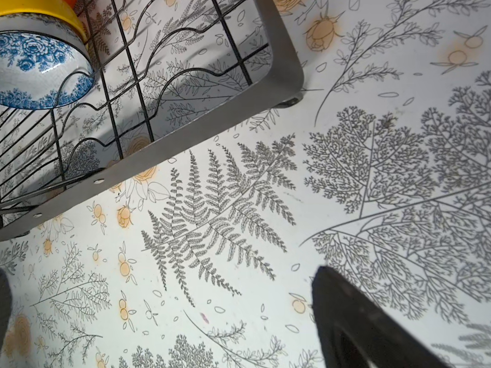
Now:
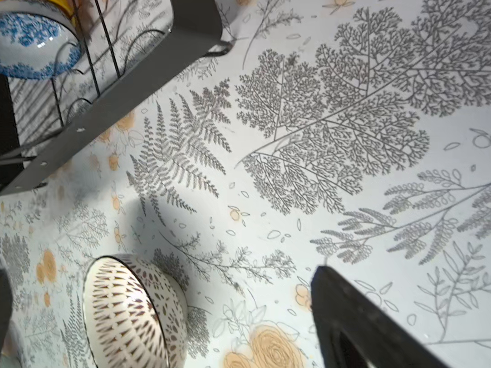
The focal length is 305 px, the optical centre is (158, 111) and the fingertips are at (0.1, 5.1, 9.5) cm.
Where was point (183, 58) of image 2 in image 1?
[252, 110]
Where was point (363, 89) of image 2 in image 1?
out of view
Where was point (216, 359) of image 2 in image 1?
out of view
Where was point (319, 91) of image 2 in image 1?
[427, 164]
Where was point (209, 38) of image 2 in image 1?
[292, 89]
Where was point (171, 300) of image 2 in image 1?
out of view
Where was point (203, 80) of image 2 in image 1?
[256, 133]
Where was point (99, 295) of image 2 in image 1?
out of view
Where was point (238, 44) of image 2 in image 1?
[309, 95]
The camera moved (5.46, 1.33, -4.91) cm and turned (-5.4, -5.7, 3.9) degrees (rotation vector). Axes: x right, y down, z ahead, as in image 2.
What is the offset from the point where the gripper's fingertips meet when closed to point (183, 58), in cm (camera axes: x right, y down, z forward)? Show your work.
Match in image 1: (252, 110)
Lens distortion: small
With the camera's turn undone = (252, 110) rotated by (5.4, 5.7, -3.9) degrees = (286, 73)
Disparity in x = 286 - 183 = 103 px
Pixels from centre = 286 - 158 = 128 px
Depth = (focal length × move right - pixels from centre × move ahead) / disparity = (305 × 5.46 - 128 × (-4.91)) / 103 = (1665.3 - (-628.48)) / 103 = 2293.78 / 103 = 22.3 cm
Right of the camera ≈ 1.8 cm
Down from the camera ≈ -3.6 cm
Offset = (right, down, depth) - fingertips = (1.8, -3.6, 22.3) - (0.1, 5.1, 9.5) = (1.7, -8.7, 12.8) cm
Between the fingers? no
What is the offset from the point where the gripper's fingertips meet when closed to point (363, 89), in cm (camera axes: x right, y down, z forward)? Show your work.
Match in image 1: out of view, so can't triangulate
Estimated depth ≈ 17.9 cm
Right of the camera = (x - centre x) × depth / focal length = (363 - 158) × 17.9 / 305 = 12.0 cm
Down from the camera = (y - centre y) × depth / focal length = (89 - 111) × 17.9 / 305 = -1.3 cm
Offset = (right, down, depth) - fingertips = (12.0, -1.3, 17.9) - (0.1, 5.1, 9.5) = (11.9, -6.4, 8.4) cm
Between the fingers? no
